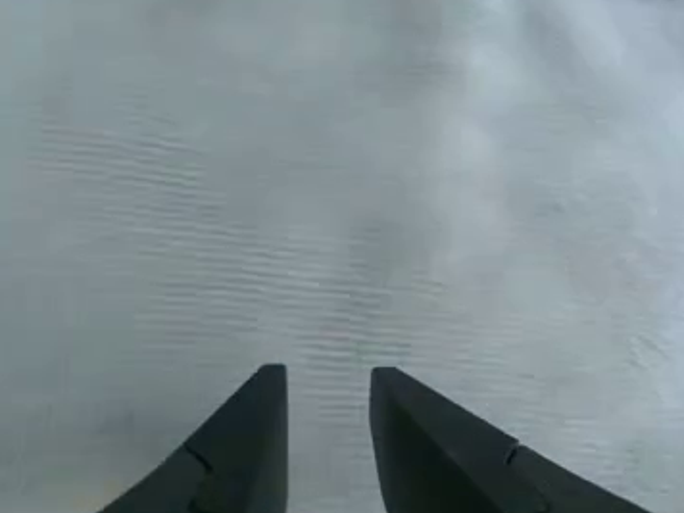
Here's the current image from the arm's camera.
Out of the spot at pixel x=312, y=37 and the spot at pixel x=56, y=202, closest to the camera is the spot at pixel x=56, y=202.
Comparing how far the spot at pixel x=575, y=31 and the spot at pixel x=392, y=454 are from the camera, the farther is the spot at pixel x=575, y=31.
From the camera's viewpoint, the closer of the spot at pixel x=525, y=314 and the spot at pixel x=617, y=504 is the spot at pixel x=617, y=504.
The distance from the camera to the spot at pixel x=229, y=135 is 14 cm.
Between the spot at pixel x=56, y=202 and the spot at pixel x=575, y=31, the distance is 13 cm.
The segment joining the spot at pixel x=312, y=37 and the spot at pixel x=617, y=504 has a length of 12 cm.
